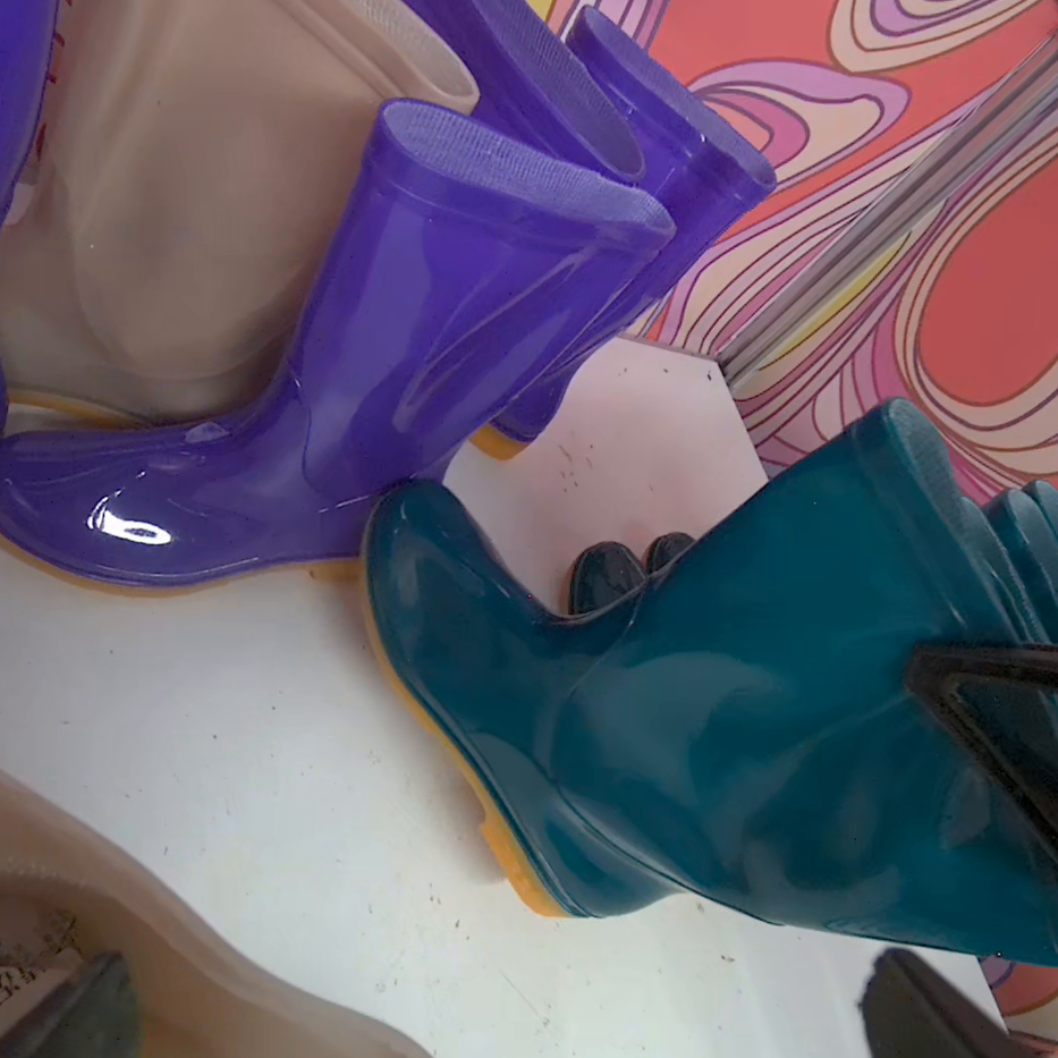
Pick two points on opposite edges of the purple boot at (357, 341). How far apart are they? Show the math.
Real span: about 29.5 cm
Endpoints: (88, 576), (564, 162)
Span in the image = sqrt((564 - 88)^2 + (576 - 162)^2) = 631 px
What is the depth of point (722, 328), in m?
0.923
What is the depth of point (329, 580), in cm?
49.5
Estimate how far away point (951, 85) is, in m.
0.697
